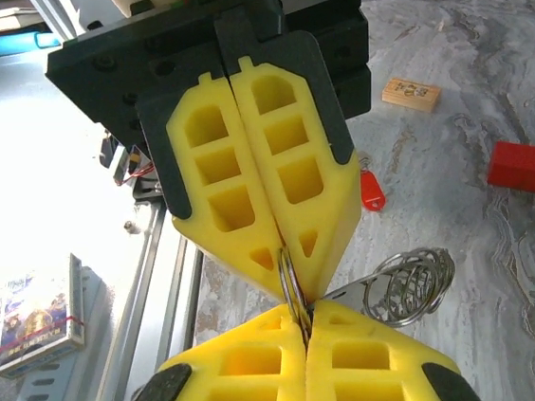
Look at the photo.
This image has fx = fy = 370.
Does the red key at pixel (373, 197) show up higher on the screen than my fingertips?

Yes.

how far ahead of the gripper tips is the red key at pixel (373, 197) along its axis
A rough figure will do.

Roughly 237 millimeters.

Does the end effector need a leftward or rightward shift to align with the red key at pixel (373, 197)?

Right!

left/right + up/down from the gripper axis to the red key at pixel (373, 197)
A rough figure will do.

Move 66 millimeters to the right and 87 millimeters down.

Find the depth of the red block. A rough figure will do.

Around 314 millimeters.

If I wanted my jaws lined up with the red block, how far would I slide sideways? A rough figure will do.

Looks like 192 millimeters to the right.

